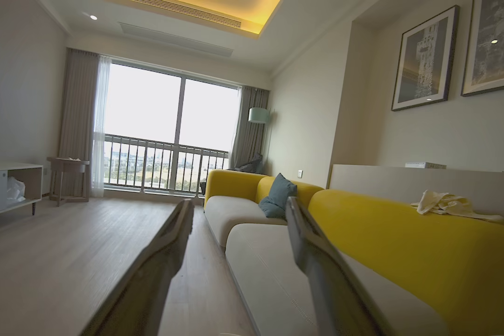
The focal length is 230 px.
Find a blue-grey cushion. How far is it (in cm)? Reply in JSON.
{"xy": [278, 203], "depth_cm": 167.9}
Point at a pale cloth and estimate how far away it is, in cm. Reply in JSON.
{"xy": [448, 206], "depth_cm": 81.7}
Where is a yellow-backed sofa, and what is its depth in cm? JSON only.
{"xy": [406, 233], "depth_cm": 87.9}
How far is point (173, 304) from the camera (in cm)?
111.8
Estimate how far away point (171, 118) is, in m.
3.339
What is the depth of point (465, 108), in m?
1.128
